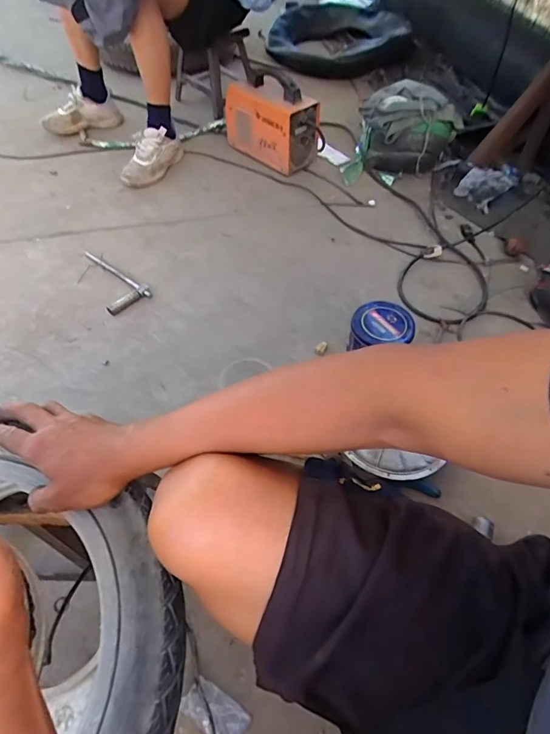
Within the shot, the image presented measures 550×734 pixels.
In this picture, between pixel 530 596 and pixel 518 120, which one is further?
pixel 518 120

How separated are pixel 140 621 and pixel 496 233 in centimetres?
99.1

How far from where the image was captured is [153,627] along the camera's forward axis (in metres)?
0.360

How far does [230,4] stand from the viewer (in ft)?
3.296

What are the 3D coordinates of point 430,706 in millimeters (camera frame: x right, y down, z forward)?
(117, 255, 335)

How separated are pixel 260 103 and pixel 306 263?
41.0 centimetres

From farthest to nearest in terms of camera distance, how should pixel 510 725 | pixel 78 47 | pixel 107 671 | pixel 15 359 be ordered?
pixel 78 47 → pixel 15 359 → pixel 107 671 → pixel 510 725

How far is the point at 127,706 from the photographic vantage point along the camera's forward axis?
32.7cm

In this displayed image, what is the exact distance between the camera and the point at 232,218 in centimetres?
111.3

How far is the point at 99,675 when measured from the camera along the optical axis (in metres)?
0.350

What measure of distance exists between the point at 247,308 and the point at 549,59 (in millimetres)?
719

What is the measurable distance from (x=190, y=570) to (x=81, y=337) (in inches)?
28.60

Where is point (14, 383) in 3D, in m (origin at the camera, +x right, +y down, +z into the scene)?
(-0.511, 0.032, 0.875)

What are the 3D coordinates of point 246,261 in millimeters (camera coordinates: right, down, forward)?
(-68, -247, 1046)

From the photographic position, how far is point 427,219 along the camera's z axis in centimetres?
102.7

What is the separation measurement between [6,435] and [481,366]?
1.398ft

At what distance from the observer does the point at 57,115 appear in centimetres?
126.4

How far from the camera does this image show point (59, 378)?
88.3cm

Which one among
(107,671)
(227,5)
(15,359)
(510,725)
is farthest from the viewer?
(227,5)

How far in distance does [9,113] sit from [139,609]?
1588 millimetres

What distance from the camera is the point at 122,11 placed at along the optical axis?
35.84 inches

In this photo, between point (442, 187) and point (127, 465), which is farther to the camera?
point (442, 187)
